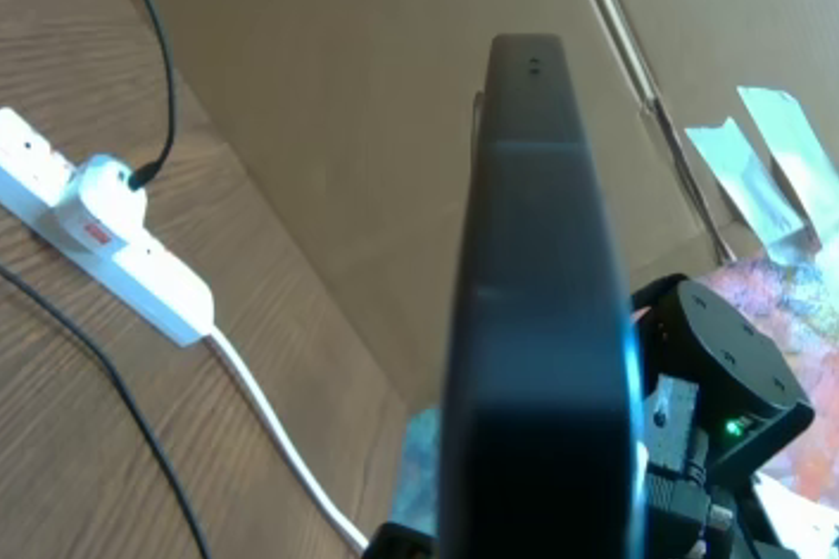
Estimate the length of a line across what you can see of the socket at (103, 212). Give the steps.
True size ≈ 6.2 cm
Edge pixels: (69, 256), (125, 185)
Apparent size = √((125 − 69)² + (256 − 185)²) = 90 px
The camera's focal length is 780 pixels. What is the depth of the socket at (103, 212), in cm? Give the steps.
Depth = focal length × true size / apparent size = 780 × 6.2 / 90 = 53.7 cm
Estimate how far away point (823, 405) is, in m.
1.036
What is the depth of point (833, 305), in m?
0.974
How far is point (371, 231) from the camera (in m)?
0.917
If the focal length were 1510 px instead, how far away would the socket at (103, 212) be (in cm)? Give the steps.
Depth = focal length × true size / apparent size = 1510 × 6.2 / 90 = 104.0 cm
